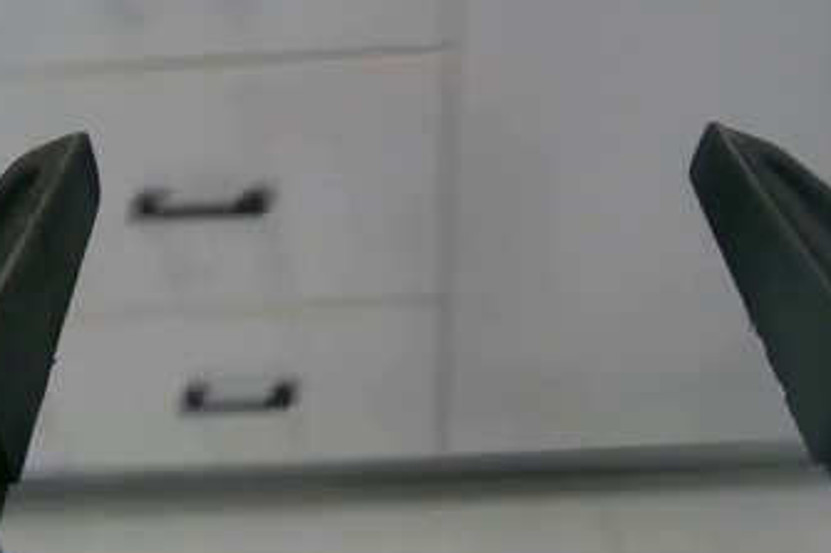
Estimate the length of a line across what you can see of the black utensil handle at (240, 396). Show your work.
Real size ≈ 10.5 cm
Edge pixels: (181, 398), (296, 395)
Size in the image = √((296 − 181)² + (398 − 395)²) = 115 px
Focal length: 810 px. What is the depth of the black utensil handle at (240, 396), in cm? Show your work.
Distance = focal length × real size / size in the image = 810 × 10.5 / 115 = 74.0 cm
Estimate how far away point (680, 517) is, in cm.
84.9
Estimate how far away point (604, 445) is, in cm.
81.9
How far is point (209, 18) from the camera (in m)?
0.54
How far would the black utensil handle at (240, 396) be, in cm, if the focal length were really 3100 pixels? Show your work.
Distance = focal length × real size / size in the image = 3100 × 10.5 / 115 = 283.0 cm
